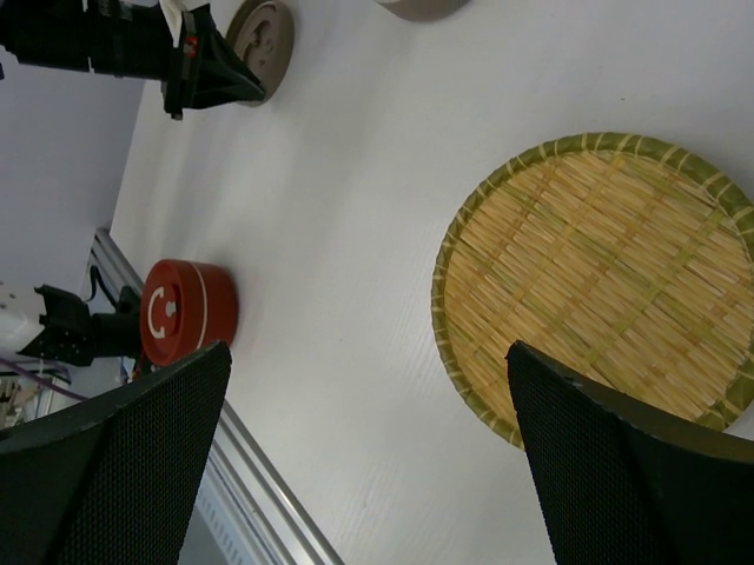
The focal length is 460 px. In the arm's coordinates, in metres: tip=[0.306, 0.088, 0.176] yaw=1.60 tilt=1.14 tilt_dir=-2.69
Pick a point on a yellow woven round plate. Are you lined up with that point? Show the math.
Yellow woven round plate: at (600, 278)
Going straight down, the gripper lands at: (552, 344)
Offset right in the image ≈ 0.030 m
Offset up in the image ≈ 0.036 m
Image right, in the arm's axes = (cos(yaw), sin(yaw)) = (cos(1.60), sin(1.60)) = (-0.029, 1.000)
Image up, in the arm's axes = (-sin(yaw), cos(yaw)) = (-1.000, -0.029)
Move = offset right · image right + offset up · image up = 0.030 · (-0.029, 1.000) + 0.036 · (-1.000, -0.029) = (-0.037, 0.029) m
New position = tip + move = (0.306, 0.088) + (-0.037, 0.029) = (0.269, 0.117) m
Length of the move = √((-0.037)² + 0.029²) = 0.047 m
Lined up (within 0.02 m)? 0.047 ≥ 0.02, so no
